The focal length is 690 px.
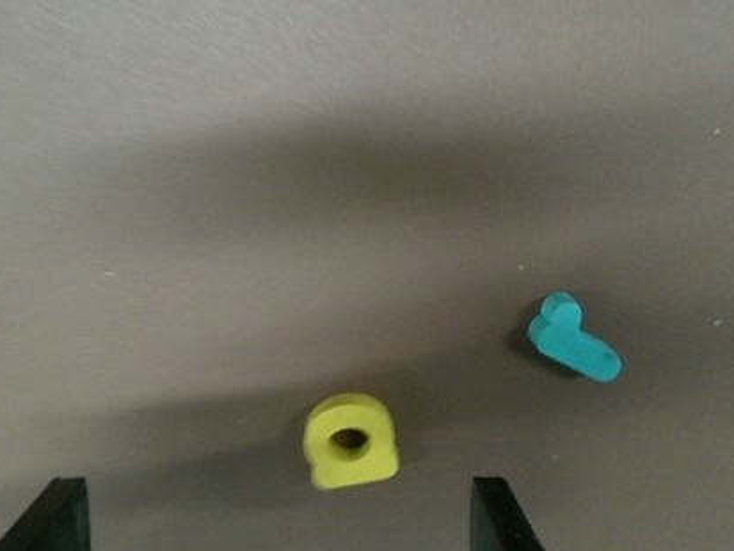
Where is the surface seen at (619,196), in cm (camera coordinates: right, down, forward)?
(6.7, -2.1, 18.7)

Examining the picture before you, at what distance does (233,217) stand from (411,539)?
0.110 metres

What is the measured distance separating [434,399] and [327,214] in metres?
0.062

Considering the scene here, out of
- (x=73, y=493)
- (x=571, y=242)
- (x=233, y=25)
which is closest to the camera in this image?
(x=73, y=493)

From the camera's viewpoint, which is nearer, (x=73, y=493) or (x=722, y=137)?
(x=73, y=493)

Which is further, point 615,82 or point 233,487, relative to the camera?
point 233,487

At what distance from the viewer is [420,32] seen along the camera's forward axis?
17.1cm

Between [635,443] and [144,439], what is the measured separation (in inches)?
5.59

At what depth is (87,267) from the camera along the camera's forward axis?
181 millimetres

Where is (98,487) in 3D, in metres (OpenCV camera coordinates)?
(-0.078, 0.062, 0.199)

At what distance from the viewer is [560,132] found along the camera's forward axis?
0.593 feet

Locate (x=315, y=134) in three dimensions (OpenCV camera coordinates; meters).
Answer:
(-0.013, -0.037, 0.176)

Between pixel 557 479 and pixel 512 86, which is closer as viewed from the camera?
pixel 512 86

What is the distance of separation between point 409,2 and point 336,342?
0.091 m

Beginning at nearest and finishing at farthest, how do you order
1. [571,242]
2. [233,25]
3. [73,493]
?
[73,493], [233,25], [571,242]

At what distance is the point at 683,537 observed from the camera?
21.8cm

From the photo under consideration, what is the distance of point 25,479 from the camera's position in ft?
0.646

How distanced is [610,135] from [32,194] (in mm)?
152

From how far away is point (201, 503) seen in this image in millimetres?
203

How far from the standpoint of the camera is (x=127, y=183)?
0.577ft

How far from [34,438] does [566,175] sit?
0.165 m

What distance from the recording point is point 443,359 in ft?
0.645

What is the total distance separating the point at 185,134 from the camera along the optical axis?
6.83 inches
